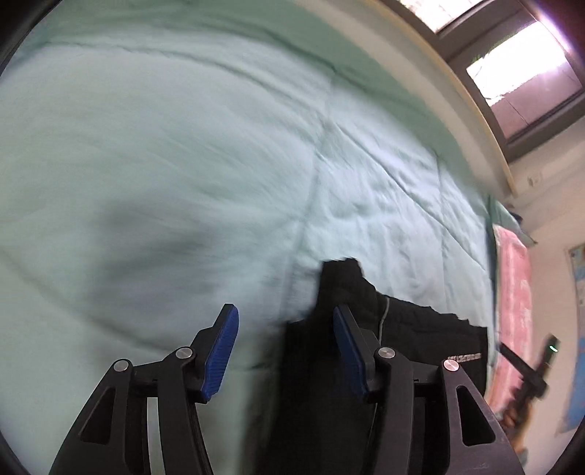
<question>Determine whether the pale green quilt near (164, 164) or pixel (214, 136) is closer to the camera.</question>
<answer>the pale green quilt near (164, 164)</answer>
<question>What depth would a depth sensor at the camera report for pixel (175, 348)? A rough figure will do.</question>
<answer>roughly 138 millimetres</answer>
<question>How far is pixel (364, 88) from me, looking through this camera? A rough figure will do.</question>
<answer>roughly 361 millimetres</answer>
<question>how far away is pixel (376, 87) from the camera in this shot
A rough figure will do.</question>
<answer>roughly 366 millimetres</answer>
